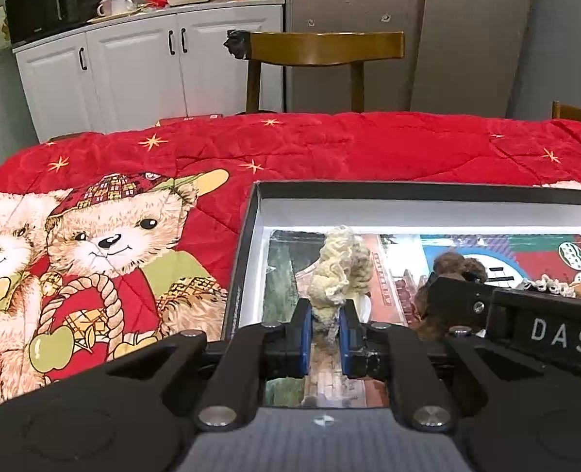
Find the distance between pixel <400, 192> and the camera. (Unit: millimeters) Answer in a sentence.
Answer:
It's roughly 251 millimeters from the lens.
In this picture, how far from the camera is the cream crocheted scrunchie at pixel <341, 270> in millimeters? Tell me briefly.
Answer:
Close to 146 millimeters.
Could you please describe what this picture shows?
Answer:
A black gripper reaches over a shallow open box holding a few soft, bunched fabric items, set on a red cloth printed with teddy bears and gold stars, with a wooden chair and white cabinets behind.
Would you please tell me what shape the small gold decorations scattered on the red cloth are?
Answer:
They are star-shaped.
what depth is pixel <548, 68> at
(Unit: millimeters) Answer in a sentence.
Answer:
I'd estimate 1023 millimeters.
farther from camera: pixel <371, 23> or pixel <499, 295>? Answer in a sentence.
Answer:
That's pixel <371, 23>.
